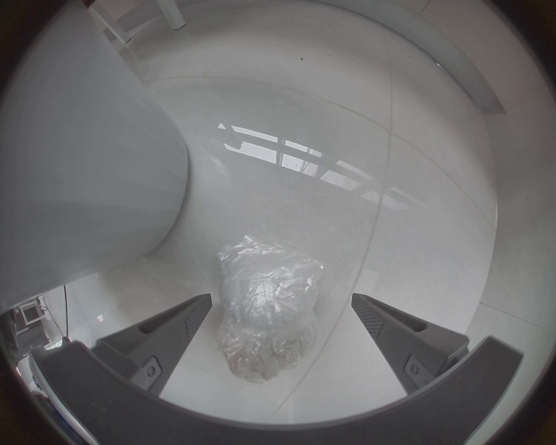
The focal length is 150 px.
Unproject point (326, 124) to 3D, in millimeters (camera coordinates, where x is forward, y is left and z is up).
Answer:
(149, -54, 112)

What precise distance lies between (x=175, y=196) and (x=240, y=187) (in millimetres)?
65

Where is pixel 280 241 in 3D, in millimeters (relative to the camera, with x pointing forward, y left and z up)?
(149, -2, -19)

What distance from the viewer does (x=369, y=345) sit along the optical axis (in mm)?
151

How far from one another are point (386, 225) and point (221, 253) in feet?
0.611

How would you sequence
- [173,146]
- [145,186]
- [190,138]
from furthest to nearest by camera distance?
[190,138], [173,146], [145,186]

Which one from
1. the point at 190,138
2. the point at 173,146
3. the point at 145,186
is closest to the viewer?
the point at 145,186

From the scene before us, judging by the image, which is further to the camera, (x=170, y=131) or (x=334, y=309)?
(x=334, y=309)

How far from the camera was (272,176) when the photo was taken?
14.8cm

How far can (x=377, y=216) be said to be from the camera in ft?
0.496

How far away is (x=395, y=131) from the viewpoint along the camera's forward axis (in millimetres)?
150

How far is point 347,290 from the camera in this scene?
0.494 feet

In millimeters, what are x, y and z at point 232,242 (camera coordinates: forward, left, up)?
(148, 46, -20)

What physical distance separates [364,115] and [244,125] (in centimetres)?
14.9

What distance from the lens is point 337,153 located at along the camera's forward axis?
14.9 cm

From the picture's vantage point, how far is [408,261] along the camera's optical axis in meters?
0.152

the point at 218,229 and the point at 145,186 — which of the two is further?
the point at 218,229

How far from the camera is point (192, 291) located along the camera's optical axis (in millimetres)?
147

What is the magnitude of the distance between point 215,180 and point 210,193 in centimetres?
1.5

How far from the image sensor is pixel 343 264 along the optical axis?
0.494ft

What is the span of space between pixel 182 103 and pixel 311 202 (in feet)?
0.692

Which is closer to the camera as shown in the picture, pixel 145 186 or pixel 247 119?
pixel 145 186

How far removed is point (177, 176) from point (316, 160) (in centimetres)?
14.1
